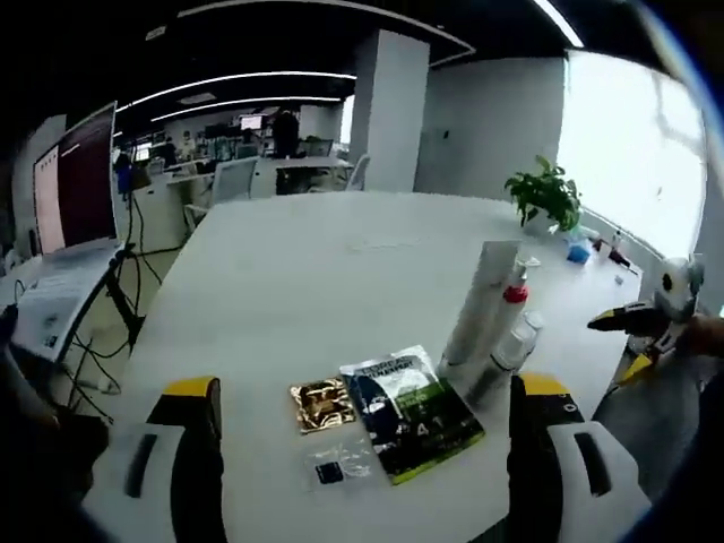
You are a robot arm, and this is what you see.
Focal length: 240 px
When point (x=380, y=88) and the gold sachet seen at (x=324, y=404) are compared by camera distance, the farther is point (x=380, y=88).
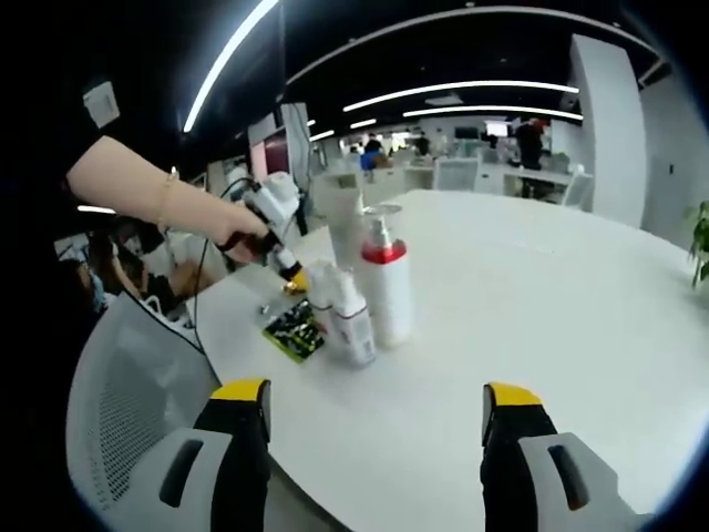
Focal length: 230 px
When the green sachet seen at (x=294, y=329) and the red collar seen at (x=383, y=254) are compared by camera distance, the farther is the green sachet.
